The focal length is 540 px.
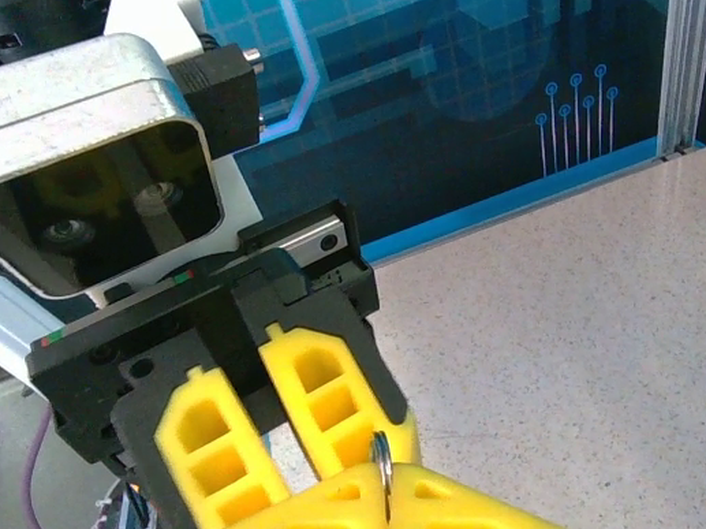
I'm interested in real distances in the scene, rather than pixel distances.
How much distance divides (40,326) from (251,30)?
39.1 centimetres

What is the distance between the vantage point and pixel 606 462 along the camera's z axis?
1.491 feet

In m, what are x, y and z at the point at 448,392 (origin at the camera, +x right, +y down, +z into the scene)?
(0.102, 0.138, 0.562)

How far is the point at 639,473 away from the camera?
0.439 m

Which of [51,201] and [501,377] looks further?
[501,377]

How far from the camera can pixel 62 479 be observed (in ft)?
2.071

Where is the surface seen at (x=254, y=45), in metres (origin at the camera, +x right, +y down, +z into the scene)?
(-0.113, -0.251, 0.636)

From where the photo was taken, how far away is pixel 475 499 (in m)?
0.073

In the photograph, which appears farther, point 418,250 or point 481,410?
point 418,250

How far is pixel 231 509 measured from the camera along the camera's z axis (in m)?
0.112

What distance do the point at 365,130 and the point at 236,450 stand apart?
0.642 m

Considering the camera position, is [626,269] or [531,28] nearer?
[626,269]

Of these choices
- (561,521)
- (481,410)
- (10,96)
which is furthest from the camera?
(481,410)

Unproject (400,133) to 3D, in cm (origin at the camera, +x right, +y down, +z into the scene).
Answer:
(6.6, -17.7, 73.4)

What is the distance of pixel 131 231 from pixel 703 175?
0.798 meters

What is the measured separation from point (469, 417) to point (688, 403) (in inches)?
8.09

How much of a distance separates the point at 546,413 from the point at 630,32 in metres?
0.538

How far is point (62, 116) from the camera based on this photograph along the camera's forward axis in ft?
0.298

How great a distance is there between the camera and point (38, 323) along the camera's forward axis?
1.428ft

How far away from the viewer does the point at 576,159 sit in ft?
2.680

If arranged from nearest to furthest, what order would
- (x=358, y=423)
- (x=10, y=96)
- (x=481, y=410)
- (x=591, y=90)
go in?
(x=10, y=96) → (x=358, y=423) → (x=481, y=410) → (x=591, y=90)

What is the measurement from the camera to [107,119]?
9.2cm

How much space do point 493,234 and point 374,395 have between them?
647 millimetres
